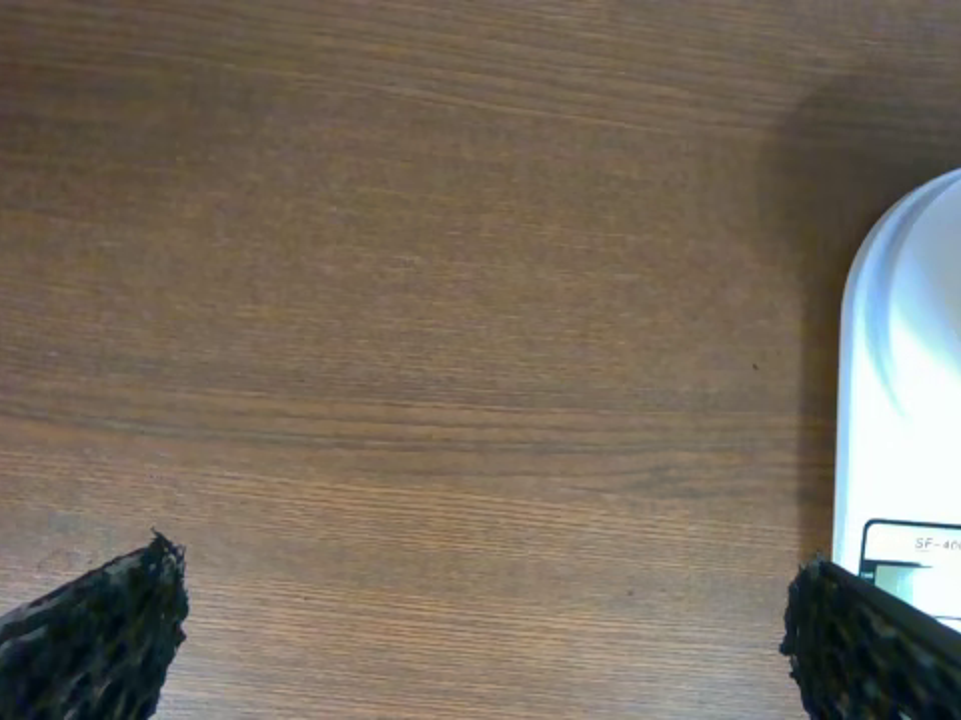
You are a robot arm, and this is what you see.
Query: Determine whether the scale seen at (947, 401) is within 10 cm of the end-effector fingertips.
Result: No
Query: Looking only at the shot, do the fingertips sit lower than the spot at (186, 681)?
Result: No
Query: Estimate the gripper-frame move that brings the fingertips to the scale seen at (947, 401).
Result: Right 18.2 cm, down 5.7 cm, forward 15.7 cm
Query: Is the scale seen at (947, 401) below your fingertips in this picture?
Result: No
